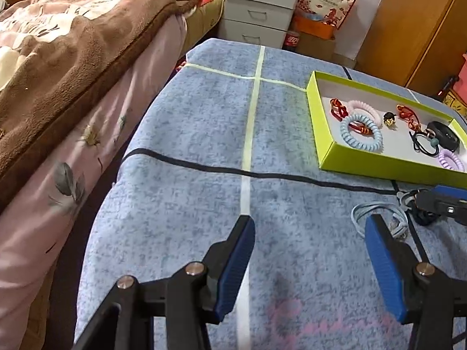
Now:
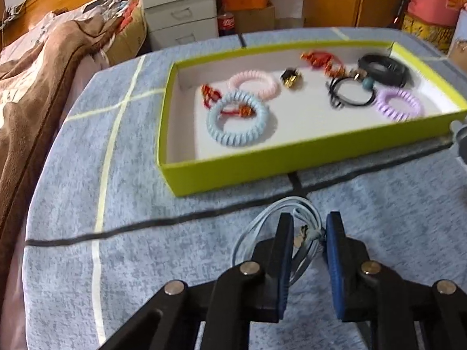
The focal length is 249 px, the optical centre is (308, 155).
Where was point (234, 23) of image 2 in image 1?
[297, 42]
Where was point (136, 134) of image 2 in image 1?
[276, 110]
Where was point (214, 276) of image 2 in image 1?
[351, 228]
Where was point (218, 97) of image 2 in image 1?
[345, 112]
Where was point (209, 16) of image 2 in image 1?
[281, 28]
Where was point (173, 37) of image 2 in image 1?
[241, 33]
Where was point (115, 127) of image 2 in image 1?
[254, 96]
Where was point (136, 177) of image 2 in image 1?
[283, 143]
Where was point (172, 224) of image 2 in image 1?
[321, 186]
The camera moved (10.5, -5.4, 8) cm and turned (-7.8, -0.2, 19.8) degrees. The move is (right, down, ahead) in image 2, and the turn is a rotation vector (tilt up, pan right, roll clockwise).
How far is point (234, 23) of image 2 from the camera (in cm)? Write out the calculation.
In image 1: (297, 42)
Lens distortion: too large to triangulate
Estimated depth: about 129.5 cm
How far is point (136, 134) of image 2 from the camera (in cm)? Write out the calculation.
In image 1: (276, 110)
Lens distortion: too large to triangulate
Estimated depth: about 19.3 cm
